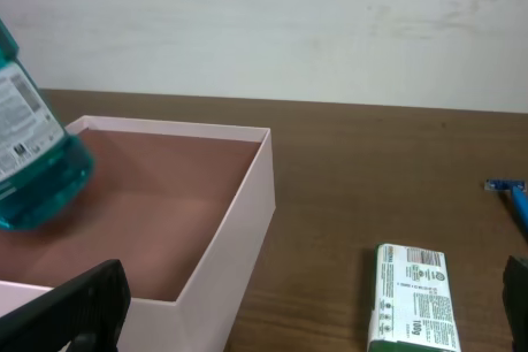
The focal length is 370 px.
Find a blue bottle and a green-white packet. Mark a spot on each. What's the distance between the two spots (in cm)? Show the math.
Blue bottle: pixel (10, 145), depth ≈ 23.2 cm
Green-white packet: pixel (412, 297), depth ≈ 26.1 cm
Gap across the image ≈ 28.1 cm
Depth gap = 26.1 - 23.2 = 2.9 cm
Total distance = √(gap across the image² + depth gap²) = √(28.1² + 2.9²) = 28.2 cm
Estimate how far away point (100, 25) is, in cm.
62.6
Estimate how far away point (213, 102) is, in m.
0.635
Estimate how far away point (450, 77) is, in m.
0.594
